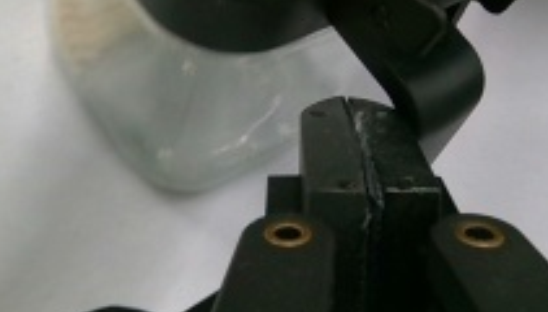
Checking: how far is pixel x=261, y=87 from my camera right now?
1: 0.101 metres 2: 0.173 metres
2: 0.173 metres
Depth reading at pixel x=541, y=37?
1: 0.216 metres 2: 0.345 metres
1: 0.216 metres
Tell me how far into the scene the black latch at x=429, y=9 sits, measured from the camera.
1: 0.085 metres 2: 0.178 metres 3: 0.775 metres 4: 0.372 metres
1: 0.085 metres
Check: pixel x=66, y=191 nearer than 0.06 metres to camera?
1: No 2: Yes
1: No
